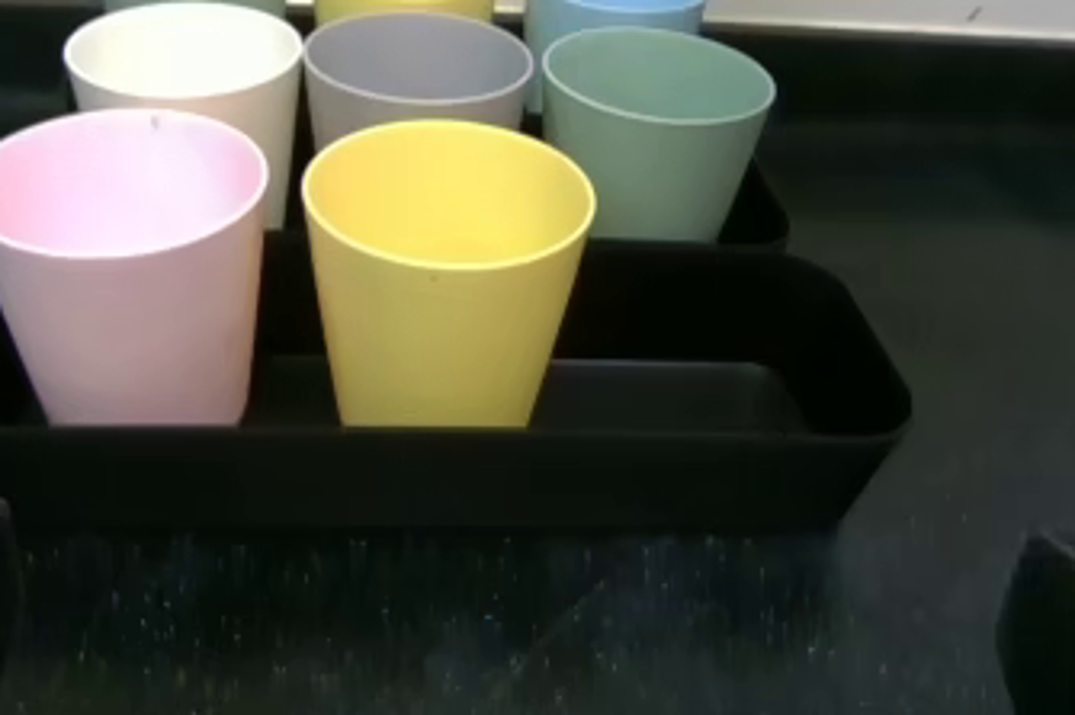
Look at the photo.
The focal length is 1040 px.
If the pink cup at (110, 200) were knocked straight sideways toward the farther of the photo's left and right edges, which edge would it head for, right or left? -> Right.
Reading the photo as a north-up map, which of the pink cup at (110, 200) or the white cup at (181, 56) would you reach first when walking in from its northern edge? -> The white cup.
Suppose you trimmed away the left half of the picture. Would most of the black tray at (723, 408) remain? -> Yes.
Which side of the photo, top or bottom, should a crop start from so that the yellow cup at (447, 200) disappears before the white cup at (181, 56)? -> Bottom.
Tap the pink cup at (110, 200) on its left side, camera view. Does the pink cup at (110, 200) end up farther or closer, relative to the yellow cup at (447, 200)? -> Closer.
